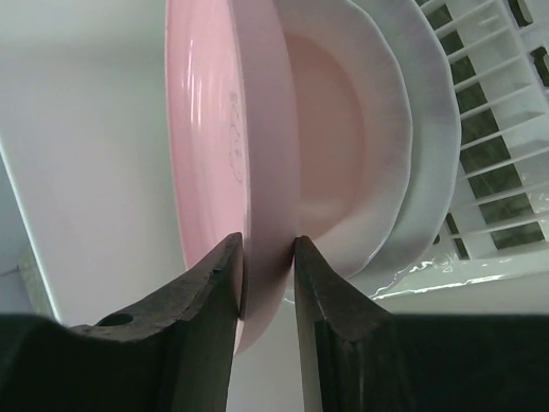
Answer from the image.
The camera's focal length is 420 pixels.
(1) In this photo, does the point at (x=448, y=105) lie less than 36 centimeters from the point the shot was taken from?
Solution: Yes.
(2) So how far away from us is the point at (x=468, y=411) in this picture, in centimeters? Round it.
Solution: About 3 centimeters.
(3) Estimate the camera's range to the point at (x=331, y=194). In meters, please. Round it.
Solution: Roughly 0.25 meters from the viewpoint.
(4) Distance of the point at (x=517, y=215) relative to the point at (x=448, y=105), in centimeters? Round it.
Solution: About 7 centimeters.
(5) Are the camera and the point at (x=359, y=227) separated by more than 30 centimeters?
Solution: No.
